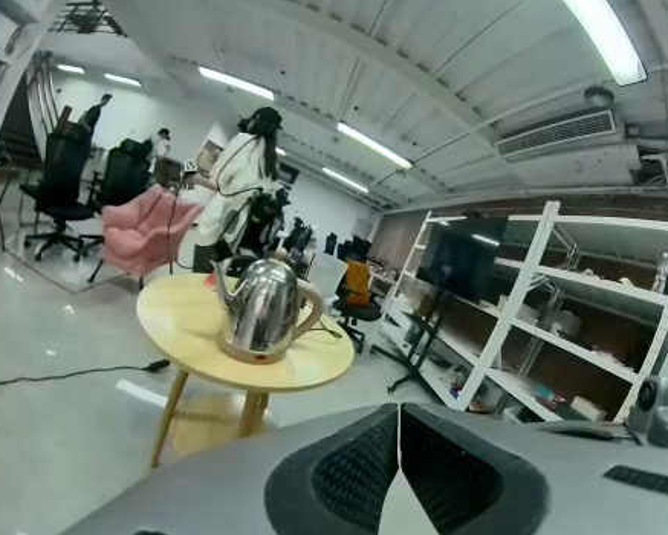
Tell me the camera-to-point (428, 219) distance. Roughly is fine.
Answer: 10 ft
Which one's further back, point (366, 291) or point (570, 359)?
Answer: Point (366, 291)
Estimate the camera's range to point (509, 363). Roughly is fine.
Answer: 5 ft
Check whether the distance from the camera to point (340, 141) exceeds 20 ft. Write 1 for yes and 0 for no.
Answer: 0
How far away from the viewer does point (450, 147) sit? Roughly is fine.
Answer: 9 ft
